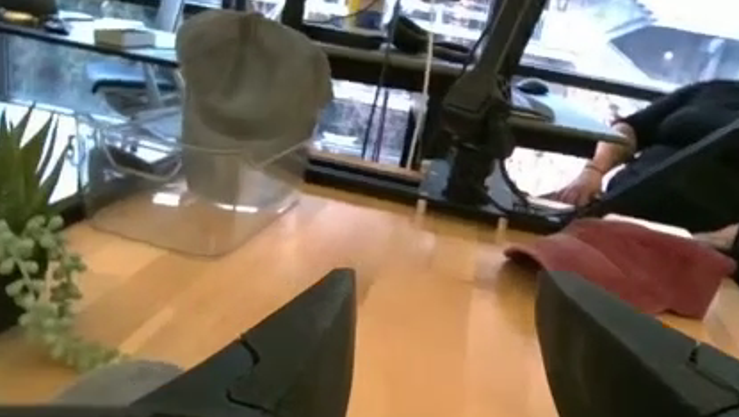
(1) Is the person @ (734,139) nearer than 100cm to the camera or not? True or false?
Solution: true
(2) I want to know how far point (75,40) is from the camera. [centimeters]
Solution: roughly 207.7cm
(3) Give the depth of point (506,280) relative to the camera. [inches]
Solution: roughly 23.6in
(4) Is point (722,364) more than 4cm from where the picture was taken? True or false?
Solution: true
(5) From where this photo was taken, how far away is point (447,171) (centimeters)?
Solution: roughly 86.1cm
